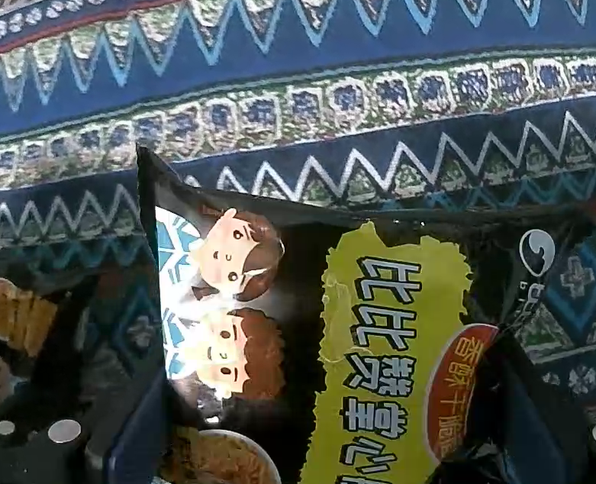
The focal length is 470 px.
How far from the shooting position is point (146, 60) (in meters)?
0.202

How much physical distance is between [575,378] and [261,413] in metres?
0.132

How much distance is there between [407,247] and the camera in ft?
0.291

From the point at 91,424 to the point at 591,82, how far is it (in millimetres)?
211

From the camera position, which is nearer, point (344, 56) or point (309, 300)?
point (309, 300)

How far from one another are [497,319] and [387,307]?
0.024 meters

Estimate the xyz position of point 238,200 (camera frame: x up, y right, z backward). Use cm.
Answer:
(0.8, -1.2, -9.6)

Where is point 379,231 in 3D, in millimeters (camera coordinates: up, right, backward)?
(2, 16, -90)

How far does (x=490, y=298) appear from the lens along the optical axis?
89 mm

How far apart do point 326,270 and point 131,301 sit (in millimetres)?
133

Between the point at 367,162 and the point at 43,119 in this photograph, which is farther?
the point at 43,119

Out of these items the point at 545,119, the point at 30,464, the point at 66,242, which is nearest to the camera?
the point at 30,464

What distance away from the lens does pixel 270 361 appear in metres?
0.092

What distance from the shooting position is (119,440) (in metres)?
0.076

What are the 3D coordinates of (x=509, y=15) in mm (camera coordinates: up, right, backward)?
(98, 91, -172)

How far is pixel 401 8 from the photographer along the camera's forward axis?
18.0cm

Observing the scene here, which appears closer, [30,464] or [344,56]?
[30,464]

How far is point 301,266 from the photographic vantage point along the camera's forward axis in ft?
0.300

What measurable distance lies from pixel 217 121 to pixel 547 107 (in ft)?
0.460

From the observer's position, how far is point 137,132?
20.4 centimetres

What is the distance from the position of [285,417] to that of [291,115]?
0.438 ft

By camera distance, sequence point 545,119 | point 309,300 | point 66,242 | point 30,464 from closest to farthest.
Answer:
point 30,464 < point 309,300 < point 545,119 < point 66,242

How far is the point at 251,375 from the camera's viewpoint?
9.3 cm
